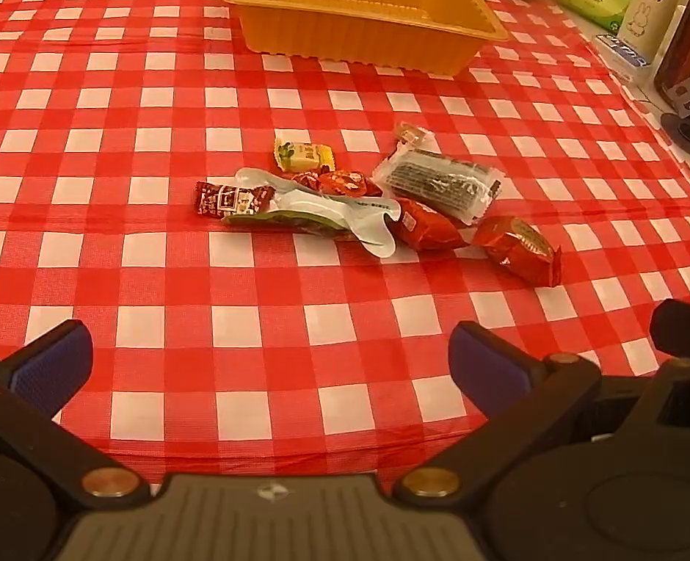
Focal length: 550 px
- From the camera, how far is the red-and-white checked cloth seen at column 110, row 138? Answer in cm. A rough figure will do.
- 38 cm.
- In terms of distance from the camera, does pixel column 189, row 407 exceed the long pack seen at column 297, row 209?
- No.
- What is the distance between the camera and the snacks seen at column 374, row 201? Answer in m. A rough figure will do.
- 0.36 m.
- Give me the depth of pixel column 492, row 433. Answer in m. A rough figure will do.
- 0.08 m.
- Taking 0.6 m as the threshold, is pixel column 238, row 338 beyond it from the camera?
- No.
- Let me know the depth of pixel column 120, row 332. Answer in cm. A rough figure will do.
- 29 cm.
